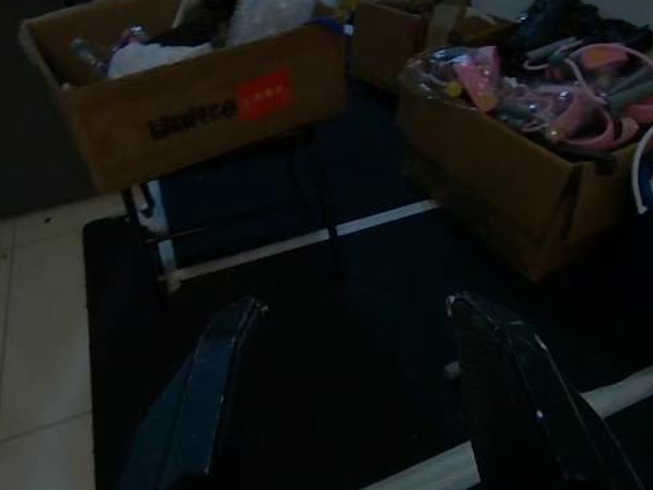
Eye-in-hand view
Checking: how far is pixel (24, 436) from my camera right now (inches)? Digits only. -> 39.4
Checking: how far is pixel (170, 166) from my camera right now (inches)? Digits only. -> 34.1
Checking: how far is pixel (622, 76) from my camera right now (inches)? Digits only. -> 39.7
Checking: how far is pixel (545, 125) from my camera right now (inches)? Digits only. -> 38.7
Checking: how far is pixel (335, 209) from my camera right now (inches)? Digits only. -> 53.9
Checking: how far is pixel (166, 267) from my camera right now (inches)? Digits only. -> 50.1
